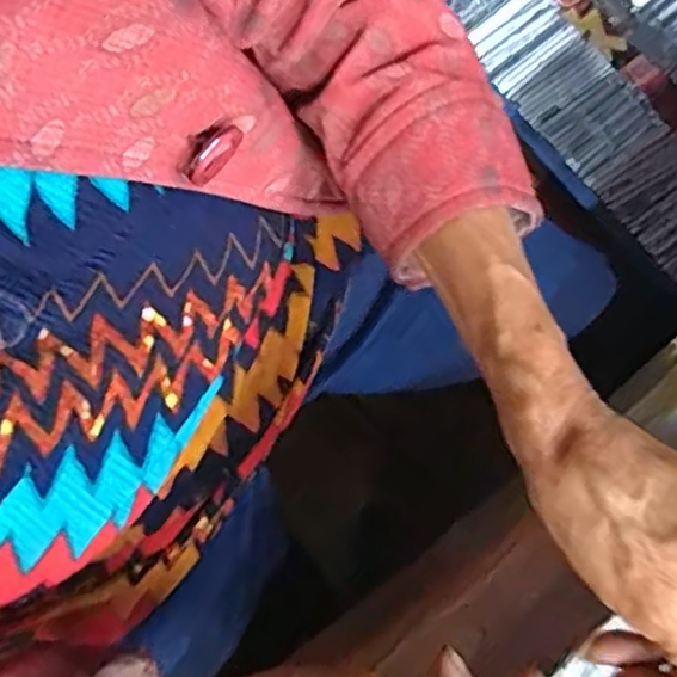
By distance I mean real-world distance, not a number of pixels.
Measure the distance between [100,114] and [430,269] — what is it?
0.127 m

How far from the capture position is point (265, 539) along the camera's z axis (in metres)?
0.492

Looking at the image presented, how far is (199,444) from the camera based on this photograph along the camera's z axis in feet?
1.134

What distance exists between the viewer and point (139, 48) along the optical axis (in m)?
0.229

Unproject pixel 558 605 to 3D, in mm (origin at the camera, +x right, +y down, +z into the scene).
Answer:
(112, 132, 400)

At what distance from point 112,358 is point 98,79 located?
10.2 cm

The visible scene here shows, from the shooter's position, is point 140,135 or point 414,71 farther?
point 414,71

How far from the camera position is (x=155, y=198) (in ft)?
0.881

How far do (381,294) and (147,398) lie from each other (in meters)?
0.172

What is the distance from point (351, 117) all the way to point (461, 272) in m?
0.076

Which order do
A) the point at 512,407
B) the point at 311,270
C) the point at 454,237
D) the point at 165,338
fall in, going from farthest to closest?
the point at 311,270 → the point at 165,338 → the point at 454,237 → the point at 512,407

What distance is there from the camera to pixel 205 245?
0.969ft

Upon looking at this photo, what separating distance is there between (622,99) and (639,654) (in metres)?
0.493

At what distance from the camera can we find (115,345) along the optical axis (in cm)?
28.9

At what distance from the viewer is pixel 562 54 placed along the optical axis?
0.632 meters

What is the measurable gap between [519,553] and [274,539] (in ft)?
0.513

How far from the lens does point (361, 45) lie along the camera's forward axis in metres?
0.286

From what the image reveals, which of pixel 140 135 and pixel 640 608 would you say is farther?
pixel 140 135

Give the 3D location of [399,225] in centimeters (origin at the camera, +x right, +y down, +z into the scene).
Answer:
(2.3, -4.4, 28.8)

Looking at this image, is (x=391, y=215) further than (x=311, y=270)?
No

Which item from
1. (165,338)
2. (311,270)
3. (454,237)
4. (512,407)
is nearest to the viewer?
(512,407)

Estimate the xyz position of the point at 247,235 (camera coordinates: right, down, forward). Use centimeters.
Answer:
(-3.6, -4.2, 31.3)

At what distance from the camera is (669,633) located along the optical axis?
8.75 inches
